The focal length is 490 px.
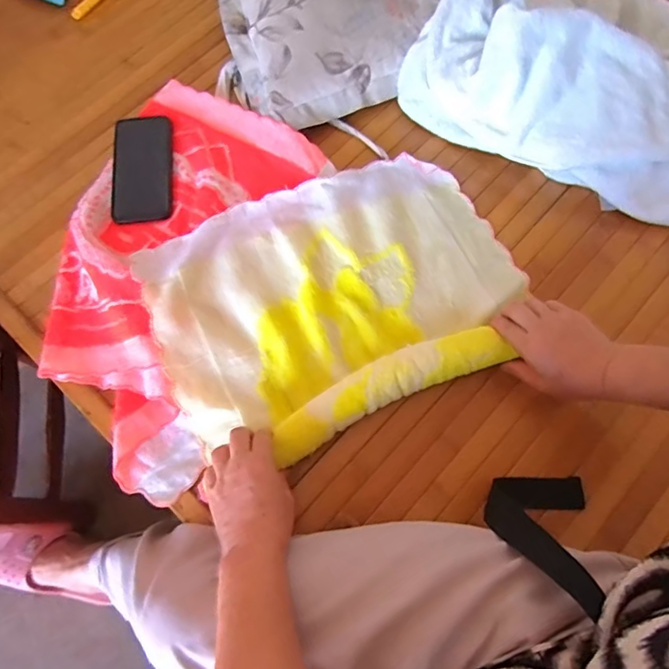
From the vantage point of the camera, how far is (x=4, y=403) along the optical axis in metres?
0.649

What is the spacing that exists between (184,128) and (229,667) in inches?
24.57

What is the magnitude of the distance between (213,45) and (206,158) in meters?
0.211

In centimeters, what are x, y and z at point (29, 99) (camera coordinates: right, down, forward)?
(-44.2, -34.1, 71.7)

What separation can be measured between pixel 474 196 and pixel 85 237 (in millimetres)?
506

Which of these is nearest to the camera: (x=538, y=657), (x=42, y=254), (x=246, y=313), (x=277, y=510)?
(x=538, y=657)

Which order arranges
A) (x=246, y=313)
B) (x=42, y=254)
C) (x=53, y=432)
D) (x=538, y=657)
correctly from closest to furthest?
(x=538, y=657) → (x=246, y=313) → (x=42, y=254) → (x=53, y=432)

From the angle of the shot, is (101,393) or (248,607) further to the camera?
(101,393)

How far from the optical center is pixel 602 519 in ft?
1.700

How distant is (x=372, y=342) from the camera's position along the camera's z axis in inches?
22.48

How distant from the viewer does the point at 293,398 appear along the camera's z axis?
550 mm

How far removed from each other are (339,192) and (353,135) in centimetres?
10.7

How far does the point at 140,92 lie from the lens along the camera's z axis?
723 millimetres

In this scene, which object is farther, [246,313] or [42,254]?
[42,254]

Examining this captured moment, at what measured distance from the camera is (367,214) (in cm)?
61.5

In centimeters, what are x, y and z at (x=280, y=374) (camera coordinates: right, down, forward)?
(-6.0, 4.5, 55.9)

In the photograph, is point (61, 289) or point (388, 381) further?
point (61, 289)

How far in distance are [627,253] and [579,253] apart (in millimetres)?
58

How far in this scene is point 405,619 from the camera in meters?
0.374

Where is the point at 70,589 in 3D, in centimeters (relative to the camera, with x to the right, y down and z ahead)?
(-37.7, 36.4, 70.7)

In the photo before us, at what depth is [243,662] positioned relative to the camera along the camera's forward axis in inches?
12.82

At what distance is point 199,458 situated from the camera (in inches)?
21.13

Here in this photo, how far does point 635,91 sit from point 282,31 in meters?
0.439
